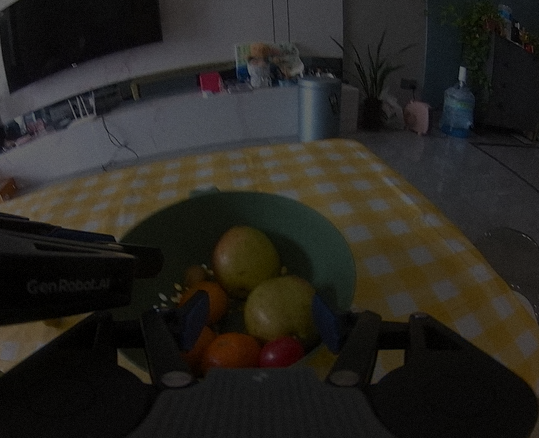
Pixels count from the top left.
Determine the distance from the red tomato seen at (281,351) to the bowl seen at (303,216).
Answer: Just about 13.3 cm.
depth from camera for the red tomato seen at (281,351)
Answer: That's 16.4 cm.
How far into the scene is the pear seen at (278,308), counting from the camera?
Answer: Its depth is about 19.7 cm.
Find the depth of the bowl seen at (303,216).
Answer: 26.3 cm, roughly.
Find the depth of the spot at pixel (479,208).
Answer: Around 111.2 cm.
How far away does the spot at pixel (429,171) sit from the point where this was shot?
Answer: Approximately 140.3 cm.
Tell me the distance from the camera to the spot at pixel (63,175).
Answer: The depth is 156.9 cm.
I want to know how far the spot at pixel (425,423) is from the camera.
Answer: It's about 3.8 cm away.
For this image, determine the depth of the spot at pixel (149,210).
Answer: Approximately 41.5 cm.
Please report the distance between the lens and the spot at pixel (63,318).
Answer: 24.6 cm or so.
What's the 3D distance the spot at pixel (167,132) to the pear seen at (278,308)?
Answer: About 166.5 cm.
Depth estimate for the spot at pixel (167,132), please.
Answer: It's 161.9 cm away.
